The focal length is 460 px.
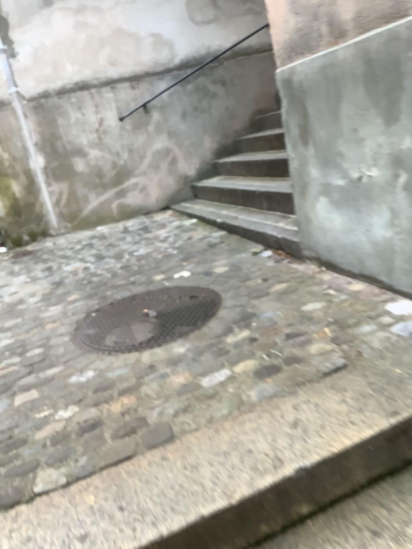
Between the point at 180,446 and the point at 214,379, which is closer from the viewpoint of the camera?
the point at 180,446

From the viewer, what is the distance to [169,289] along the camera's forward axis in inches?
98.8

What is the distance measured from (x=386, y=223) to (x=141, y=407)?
1.13 metres

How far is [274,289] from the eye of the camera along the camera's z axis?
2.18 meters

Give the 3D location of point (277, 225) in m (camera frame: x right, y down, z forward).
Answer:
(0.46, -0.28, 2.94)

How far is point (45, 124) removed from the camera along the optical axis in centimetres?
449

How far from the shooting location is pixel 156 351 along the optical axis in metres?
1.83

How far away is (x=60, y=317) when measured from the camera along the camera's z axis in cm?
244

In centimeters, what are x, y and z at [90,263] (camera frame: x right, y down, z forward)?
(-83, -3, 333)

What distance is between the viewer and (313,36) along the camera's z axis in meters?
1.88

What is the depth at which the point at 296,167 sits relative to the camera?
2.26m

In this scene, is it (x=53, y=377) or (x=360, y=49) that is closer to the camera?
(x=360, y=49)

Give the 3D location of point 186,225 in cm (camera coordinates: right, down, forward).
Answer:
(-15, -36, 388)

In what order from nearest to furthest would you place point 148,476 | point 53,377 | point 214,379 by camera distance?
point 148,476 < point 214,379 < point 53,377

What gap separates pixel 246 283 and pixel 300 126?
0.79 m

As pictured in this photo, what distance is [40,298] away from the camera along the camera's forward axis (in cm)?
282

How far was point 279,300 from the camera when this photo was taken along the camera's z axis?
206 cm

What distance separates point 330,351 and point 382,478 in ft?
1.44

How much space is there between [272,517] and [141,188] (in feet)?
13.2

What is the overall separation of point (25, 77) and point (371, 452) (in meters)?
4.49

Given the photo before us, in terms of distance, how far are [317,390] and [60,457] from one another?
77cm

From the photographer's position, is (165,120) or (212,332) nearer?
(212,332)

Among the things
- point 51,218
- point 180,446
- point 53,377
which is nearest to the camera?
point 180,446
